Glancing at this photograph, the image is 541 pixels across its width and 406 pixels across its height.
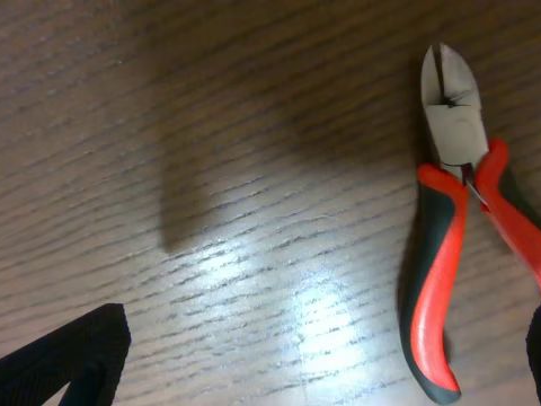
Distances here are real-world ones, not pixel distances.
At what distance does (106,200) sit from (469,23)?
0.11m

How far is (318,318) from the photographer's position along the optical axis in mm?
123

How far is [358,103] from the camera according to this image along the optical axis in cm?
9.6

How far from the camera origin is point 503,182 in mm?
94

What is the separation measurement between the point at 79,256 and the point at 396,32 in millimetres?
116

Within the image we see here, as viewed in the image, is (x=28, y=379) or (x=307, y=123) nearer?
(x=28, y=379)

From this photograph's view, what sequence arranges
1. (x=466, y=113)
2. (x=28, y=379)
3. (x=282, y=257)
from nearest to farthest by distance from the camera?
(x=28, y=379) < (x=466, y=113) < (x=282, y=257)

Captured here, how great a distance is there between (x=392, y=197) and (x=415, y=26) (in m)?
0.05

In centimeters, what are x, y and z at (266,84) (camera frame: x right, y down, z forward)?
(-0.1, -3.2, 9.7)

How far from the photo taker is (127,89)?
0.333 feet

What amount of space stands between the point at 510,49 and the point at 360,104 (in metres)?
0.04

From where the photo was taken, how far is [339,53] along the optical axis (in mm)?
92

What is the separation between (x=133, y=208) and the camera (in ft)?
0.38

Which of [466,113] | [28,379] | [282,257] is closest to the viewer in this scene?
[28,379]

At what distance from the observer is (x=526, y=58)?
88 mm

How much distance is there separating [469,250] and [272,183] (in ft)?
0.21

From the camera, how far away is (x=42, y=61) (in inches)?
3.99

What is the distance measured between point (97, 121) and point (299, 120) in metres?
0.06

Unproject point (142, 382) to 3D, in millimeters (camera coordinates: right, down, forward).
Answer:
(-48, 68, 141)

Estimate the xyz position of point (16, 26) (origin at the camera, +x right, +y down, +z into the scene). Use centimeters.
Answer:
(-6.6, -4.6, 9.9)

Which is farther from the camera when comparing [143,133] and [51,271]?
[51,271]

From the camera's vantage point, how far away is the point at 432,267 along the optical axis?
4.02 inches
